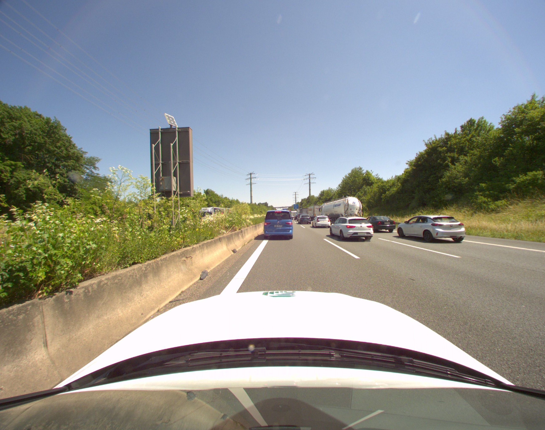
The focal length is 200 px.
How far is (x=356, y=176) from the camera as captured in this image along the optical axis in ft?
193

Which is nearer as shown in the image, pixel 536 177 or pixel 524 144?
pixel 536 177

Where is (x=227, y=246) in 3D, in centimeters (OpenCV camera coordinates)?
(-189, 125, 795)

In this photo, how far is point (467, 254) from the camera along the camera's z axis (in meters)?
7.45

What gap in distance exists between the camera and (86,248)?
96.6 inches

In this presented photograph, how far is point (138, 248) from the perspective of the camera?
329 cm

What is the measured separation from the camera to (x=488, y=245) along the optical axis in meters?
9.31

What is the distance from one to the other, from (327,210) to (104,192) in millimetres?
32136

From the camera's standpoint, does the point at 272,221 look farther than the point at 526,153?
No

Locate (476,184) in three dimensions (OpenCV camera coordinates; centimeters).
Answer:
(2233, -318, 2271)

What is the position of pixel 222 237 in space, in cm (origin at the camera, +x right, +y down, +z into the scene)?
(-197, 86, 745)

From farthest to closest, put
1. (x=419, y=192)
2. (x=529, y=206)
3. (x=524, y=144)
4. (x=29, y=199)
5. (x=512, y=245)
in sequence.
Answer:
(x=29, y=199) → (x=419, y=192) → (x=524, y=144) → (x=529, y=206) → (x=512, y=245)

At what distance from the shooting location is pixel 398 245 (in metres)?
9.77

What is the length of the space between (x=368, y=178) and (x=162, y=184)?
6017 cm

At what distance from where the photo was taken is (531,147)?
61.4 ft

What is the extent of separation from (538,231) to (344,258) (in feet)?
42.0

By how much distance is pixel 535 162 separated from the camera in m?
18.4

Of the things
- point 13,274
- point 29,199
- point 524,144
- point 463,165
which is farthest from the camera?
point 29,199

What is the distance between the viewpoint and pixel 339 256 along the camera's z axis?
7502 millimetres

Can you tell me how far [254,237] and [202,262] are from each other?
27.5 feet

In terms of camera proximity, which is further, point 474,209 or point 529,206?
point 474,209

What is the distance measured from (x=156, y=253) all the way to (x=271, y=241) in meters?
8.61

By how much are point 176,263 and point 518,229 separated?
60.6 feet
